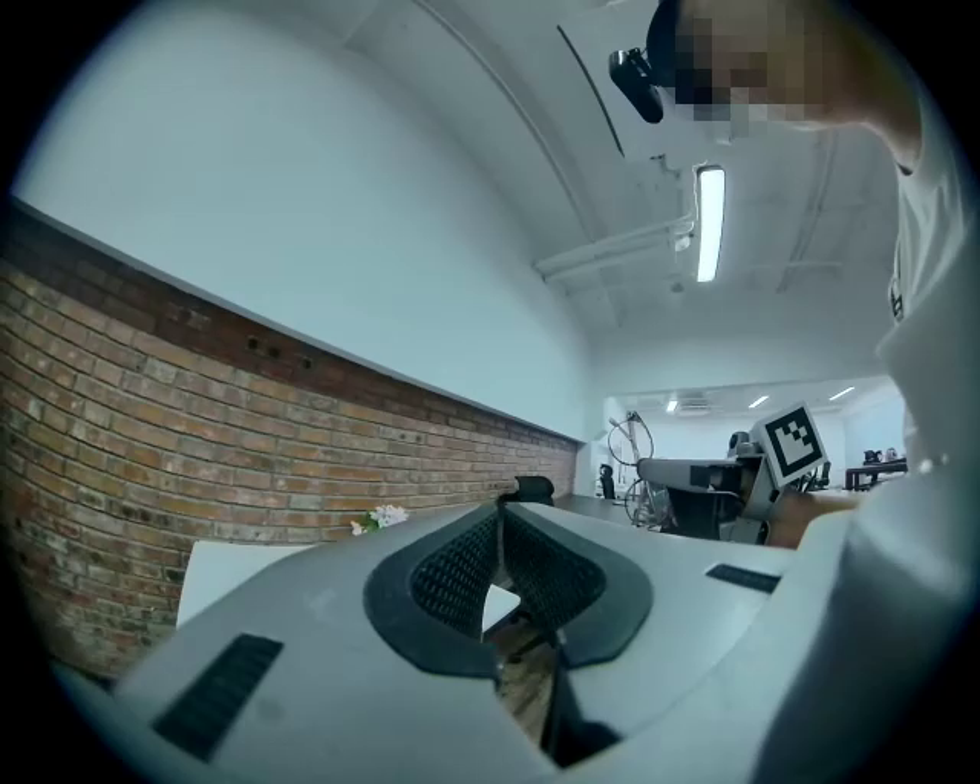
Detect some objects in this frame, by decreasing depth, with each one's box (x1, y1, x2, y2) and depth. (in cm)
1. black office chair: [600, 464, 616, 499]; 263.4 cm
2. black office chair: [498, 476, 554, 507]; 142.0 cm
3. white flower: [371, 505, 409, 528]; 68.7 cm

